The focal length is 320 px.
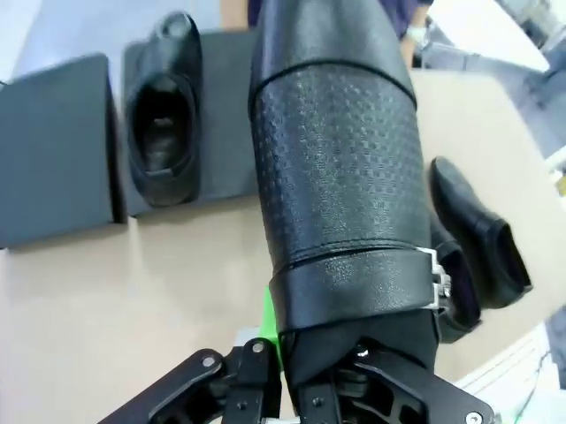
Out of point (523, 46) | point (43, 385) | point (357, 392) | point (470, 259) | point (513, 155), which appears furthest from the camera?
point (523, 46)

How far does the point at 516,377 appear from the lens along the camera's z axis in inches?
21.48

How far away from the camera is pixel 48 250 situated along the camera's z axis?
36.9 centimetres

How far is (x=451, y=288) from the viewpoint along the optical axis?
15.03 inches

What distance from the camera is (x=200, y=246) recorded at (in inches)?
16.25

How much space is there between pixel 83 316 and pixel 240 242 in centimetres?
24.0

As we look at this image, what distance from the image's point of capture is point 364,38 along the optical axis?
0.110 metres

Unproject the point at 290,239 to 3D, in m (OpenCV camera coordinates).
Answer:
(0.001, 0.007, 0.104)

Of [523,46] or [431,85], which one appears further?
[523,46]

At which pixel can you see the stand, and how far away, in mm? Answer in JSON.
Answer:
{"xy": [53, 150], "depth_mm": 330}

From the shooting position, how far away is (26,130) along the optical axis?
32.2cm

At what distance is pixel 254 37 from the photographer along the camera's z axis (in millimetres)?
411

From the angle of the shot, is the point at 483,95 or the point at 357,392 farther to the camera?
the point at 483,95

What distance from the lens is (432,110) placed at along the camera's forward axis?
0.580m

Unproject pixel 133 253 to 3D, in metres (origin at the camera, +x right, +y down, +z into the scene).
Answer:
(-0.204, 0.048, 0.393)

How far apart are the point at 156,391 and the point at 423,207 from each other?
110 millimetres

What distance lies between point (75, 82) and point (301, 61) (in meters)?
0.400

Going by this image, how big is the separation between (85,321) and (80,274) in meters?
0.064
